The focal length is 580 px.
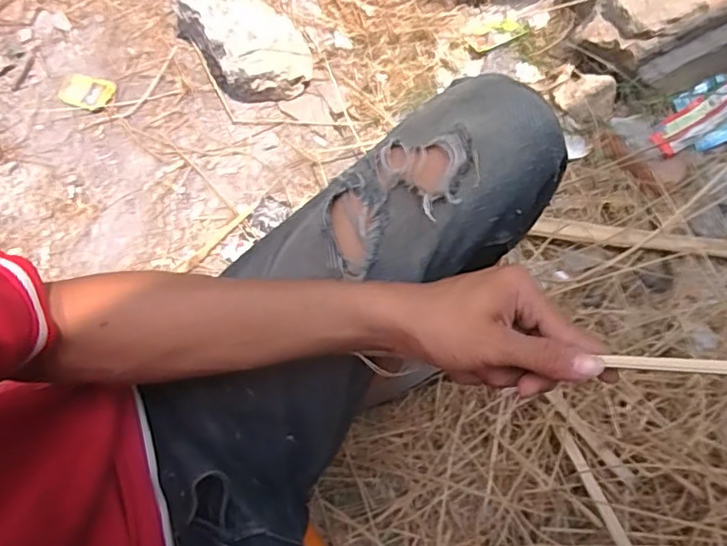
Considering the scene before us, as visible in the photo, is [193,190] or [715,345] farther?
[193,190]

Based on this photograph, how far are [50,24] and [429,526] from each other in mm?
1130

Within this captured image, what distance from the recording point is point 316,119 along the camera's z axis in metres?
1.039

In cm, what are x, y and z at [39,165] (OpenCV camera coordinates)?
(-58.4, -19.5, 103.8)

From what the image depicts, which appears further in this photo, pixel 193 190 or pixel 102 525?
pixel 193 190

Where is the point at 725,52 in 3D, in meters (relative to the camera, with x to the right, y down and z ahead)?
(0.565, -0.345, 0.907)

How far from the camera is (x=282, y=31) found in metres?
1.033

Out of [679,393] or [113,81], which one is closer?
[679,393]

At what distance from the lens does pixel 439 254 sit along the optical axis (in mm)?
442

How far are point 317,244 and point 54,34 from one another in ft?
3.237

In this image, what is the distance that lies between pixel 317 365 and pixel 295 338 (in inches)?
3.59

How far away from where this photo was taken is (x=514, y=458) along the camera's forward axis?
739mm

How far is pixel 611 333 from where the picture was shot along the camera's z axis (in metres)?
0.832

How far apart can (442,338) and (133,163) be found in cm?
84.4

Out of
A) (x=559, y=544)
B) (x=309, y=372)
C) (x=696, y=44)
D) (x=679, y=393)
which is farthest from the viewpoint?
(x=696, y=44)

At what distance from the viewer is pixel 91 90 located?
1078mm

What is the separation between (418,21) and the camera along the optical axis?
109.7cm

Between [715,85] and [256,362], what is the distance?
911mm

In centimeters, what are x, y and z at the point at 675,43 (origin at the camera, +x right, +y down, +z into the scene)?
(47.5, -35.1, 88.3)

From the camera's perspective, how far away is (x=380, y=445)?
798mm

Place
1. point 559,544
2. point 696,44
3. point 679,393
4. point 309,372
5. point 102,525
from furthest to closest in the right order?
point 696,44
point 679,393
point 559,544
point 309,372
point 102,525

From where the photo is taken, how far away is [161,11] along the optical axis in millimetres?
1132

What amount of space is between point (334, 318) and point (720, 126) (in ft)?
2.770
